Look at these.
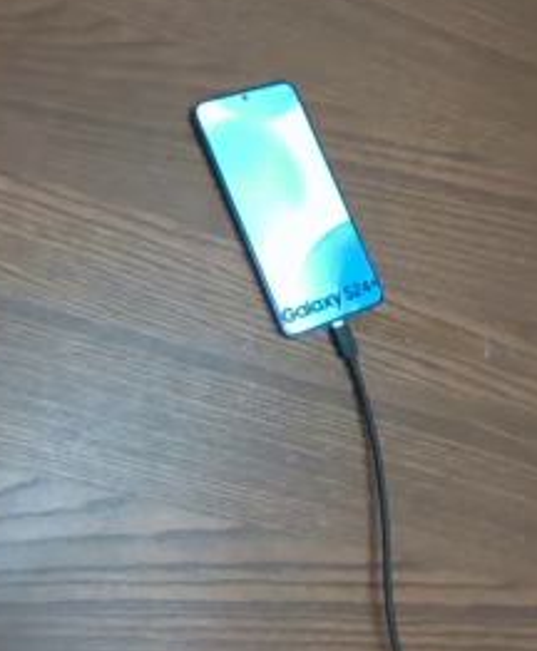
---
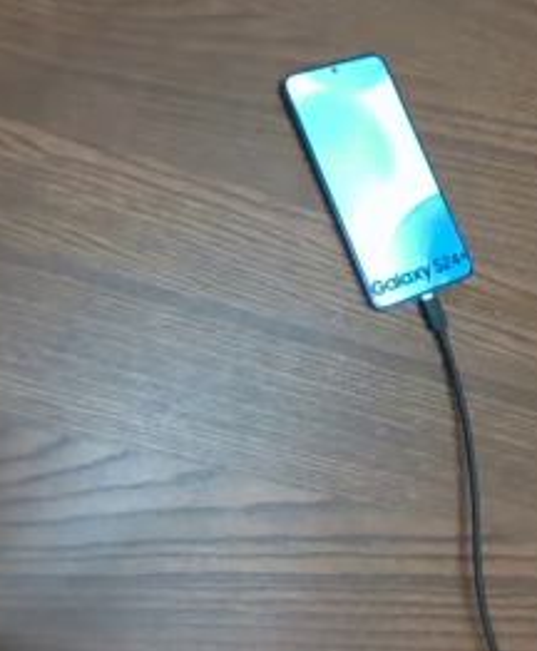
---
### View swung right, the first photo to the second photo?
no

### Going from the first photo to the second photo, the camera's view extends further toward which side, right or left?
left

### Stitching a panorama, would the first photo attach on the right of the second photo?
yes

